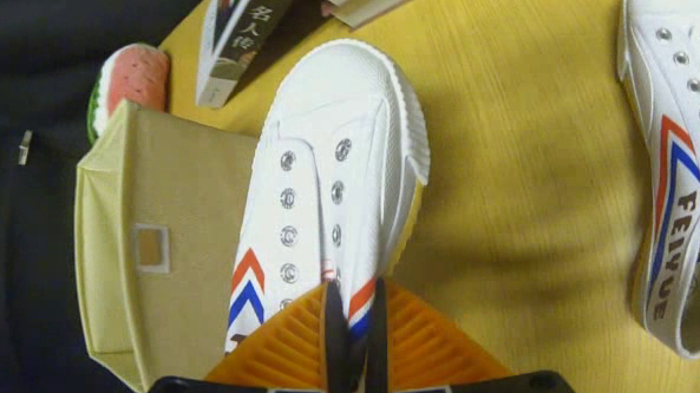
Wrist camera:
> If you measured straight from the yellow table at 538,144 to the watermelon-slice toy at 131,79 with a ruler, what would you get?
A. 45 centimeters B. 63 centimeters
B
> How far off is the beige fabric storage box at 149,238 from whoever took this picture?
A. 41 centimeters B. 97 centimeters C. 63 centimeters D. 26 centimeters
D
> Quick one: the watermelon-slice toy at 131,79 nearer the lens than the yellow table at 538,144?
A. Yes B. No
B
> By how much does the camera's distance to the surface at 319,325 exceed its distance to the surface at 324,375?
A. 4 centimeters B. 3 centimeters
B
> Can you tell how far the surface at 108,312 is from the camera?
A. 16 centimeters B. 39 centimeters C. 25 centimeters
B
